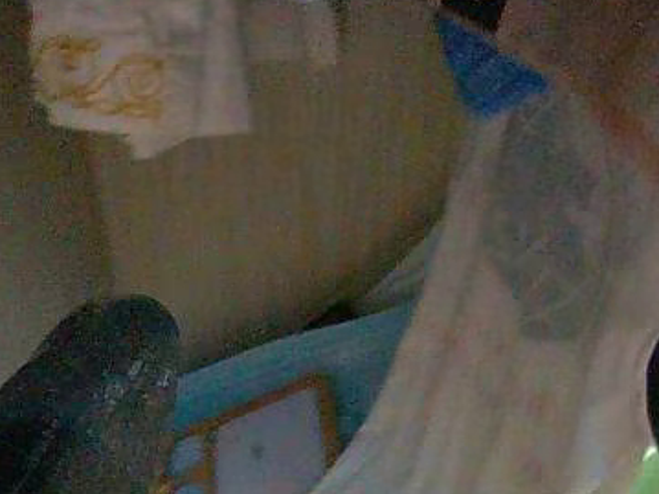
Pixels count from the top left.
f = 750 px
Q: What's farther from the viewpoint: pixel (547, 395) or pixel (446, 276)?
A: Pixel (446, 276).
Q: Does pixel (0, 454) appear closer to the camera than pixel (615, 482) in this picture? (yes/no)
A: Yes.
Q: Can you tell how far pixel (524, 241) is from the camera, in millimeters?
A: 399 mm.
